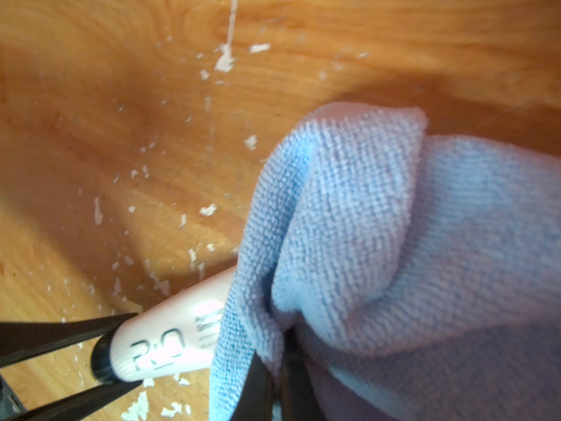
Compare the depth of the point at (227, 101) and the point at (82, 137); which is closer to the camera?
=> The point at (227, 101).
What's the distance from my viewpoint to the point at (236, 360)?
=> 8.6 cm.
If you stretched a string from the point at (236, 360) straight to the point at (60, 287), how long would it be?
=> 20.8 cm.
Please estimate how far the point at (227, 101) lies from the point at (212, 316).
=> 10.5 cm.
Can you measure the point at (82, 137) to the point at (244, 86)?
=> 14.2 cm.
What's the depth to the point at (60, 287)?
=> 20.1 cm.
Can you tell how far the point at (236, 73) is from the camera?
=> 12.2 cm.
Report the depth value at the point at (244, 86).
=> 12.1 cm.
